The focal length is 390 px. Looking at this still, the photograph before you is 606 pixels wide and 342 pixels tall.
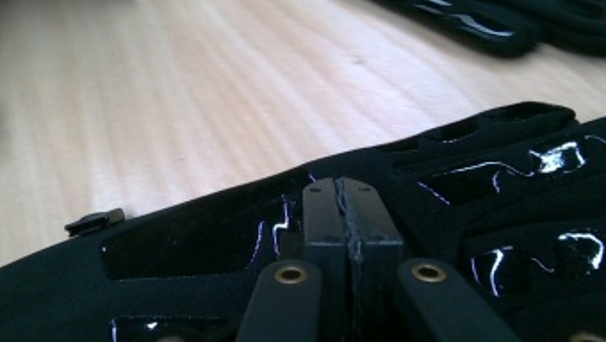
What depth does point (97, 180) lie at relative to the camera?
0.453 feet

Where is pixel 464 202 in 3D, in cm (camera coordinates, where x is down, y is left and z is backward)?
(0.8, -4.0, -9.6)

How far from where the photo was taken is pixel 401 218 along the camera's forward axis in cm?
9.6

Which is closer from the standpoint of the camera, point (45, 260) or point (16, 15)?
point (45, 260)

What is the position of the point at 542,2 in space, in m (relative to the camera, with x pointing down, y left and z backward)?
(-0.058, -0.083, -0.135)

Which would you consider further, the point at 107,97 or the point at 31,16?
the point at 31,16

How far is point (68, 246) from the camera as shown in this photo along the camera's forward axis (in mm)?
101

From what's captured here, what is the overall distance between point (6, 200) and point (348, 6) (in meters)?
0.152

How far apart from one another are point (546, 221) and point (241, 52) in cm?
12.2

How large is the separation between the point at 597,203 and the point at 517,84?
57 mm

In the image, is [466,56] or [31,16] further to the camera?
[31,16]

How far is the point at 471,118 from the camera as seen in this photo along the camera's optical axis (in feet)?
0.372

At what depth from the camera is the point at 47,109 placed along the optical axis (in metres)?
0.159

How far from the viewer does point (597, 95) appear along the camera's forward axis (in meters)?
0.128

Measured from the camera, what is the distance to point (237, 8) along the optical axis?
0.562 feet

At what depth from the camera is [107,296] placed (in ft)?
0.304

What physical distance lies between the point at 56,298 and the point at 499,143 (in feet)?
0.395
